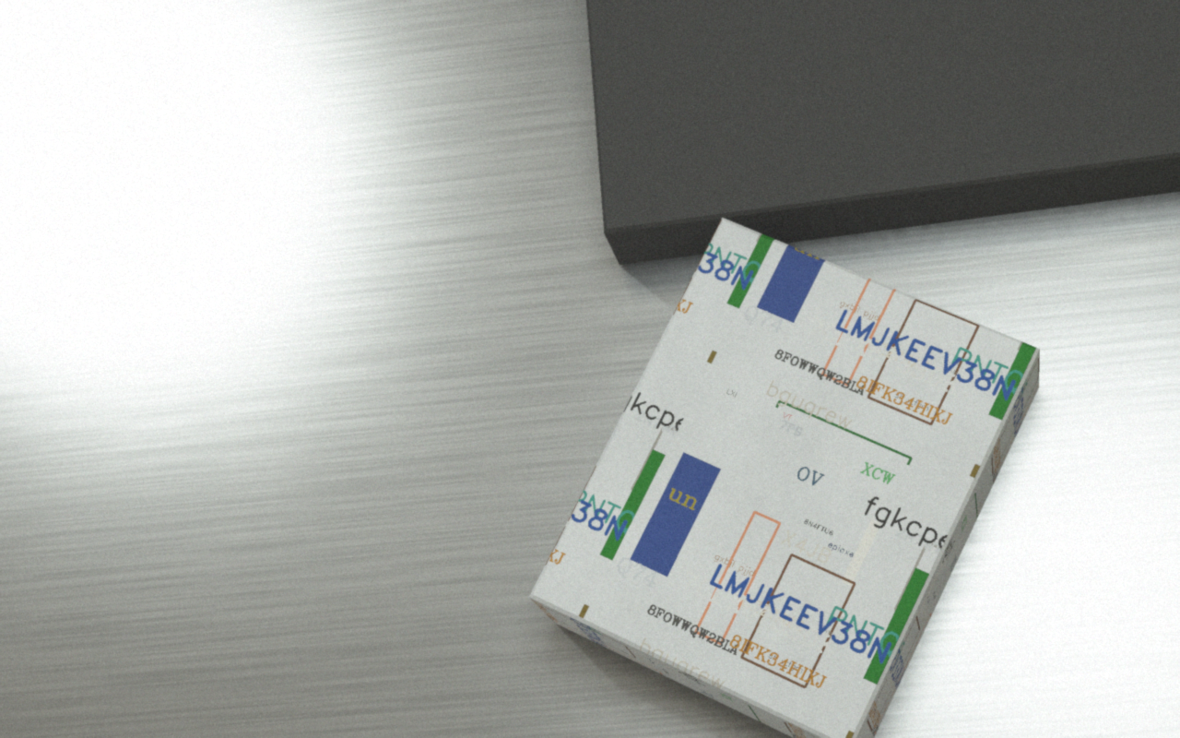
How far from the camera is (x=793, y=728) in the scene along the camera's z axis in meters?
0.486

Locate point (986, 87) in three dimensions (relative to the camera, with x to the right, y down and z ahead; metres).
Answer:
(0.090, -0.064, 0.519)

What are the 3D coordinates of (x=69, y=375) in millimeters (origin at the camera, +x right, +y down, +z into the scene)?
(-129, 2, 565)

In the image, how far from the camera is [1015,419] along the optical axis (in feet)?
1.649

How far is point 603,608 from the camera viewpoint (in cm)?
49.2

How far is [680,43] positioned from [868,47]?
4.4cm

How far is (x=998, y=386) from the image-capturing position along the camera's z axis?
49.1 centimetres

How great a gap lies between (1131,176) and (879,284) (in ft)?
0.214

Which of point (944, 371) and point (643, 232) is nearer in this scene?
point (944, 371)

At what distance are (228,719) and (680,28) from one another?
0.193 m

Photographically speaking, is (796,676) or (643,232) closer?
(796,676)

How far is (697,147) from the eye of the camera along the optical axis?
528 mm

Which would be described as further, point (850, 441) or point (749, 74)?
point (749, 74)

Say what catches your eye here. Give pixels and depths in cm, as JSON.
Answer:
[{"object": "box", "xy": [790, 487], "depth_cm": 49.2}]

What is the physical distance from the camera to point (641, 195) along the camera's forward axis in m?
0.527

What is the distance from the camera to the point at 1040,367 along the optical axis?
1.709 feet

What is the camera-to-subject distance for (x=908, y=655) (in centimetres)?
49.9

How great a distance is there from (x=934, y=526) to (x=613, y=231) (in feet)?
0.337
